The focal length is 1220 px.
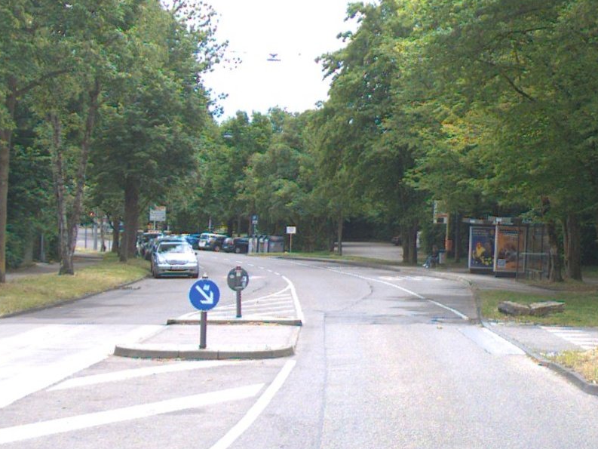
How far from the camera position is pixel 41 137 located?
3929cm

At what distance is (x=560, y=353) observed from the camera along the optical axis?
17.2 m

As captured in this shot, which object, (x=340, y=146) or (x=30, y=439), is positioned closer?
(x=30, y=439)

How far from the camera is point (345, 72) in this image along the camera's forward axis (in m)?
73.3

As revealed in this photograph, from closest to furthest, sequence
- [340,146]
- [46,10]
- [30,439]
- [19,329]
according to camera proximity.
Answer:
[30,439] < [19,329] < [46,10] < [340,146]

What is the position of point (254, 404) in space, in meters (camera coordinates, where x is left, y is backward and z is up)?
(0.42, -11.70, -1.63)

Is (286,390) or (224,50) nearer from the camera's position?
(286,390)

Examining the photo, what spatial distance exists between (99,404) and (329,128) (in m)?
67.4

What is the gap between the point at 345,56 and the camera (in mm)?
72557

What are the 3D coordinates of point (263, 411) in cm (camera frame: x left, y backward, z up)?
(32, -1121, -163)

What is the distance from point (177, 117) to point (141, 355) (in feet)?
135

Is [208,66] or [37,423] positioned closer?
[37,423]

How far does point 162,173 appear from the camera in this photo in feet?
187

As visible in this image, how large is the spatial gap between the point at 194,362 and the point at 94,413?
461 centimetres

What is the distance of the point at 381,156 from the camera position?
69112 millimetres

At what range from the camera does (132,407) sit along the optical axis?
11.4m

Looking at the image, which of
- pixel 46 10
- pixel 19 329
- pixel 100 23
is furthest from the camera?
pixel 46 10

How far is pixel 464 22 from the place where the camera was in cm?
2785

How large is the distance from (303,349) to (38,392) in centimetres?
581

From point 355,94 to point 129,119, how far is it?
2478cm

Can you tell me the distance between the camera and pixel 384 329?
21.6 meters

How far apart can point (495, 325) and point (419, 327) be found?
139cm

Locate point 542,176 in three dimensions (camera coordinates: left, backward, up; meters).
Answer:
(-7.22, -35.73, 1.35)
